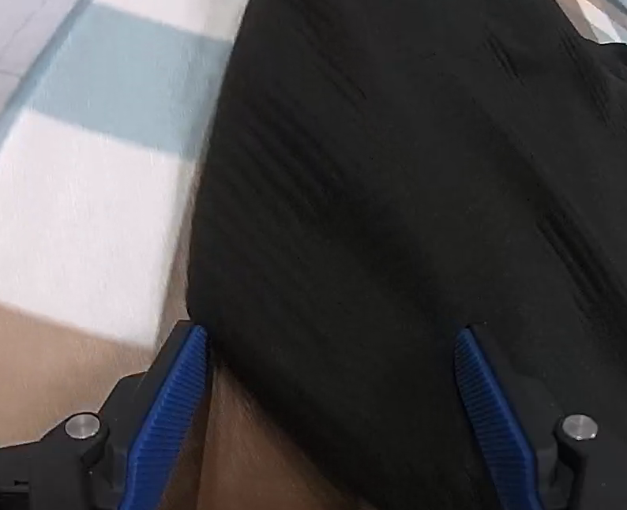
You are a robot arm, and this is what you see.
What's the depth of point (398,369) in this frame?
16.5 cm.

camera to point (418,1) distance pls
26.4 cm.

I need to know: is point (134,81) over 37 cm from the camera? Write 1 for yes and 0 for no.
0

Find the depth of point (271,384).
15.5 cm.

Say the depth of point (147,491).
7.7 cm.

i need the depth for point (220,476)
15.0 cm.

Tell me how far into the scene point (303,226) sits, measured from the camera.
17.8 cm.

